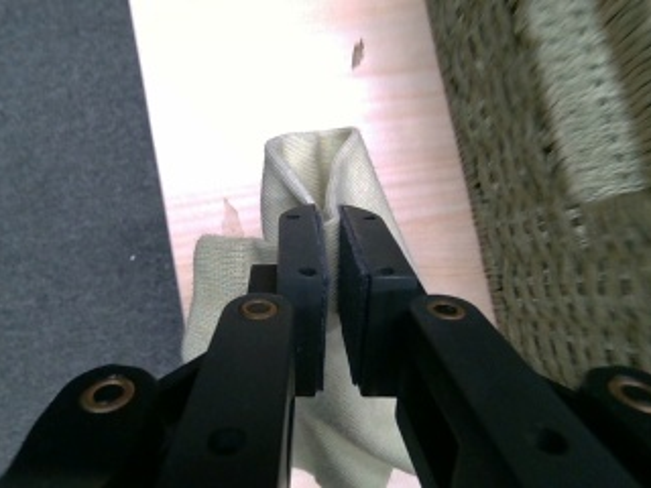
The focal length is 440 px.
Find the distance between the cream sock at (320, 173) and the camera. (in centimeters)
14.6 cm.
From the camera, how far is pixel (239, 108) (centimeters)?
22.4 cm.
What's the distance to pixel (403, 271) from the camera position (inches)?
3.4 in.
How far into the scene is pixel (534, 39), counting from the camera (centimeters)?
16.5 cm.
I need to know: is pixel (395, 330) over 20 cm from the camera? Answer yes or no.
No.
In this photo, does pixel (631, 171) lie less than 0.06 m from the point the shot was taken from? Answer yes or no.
No.
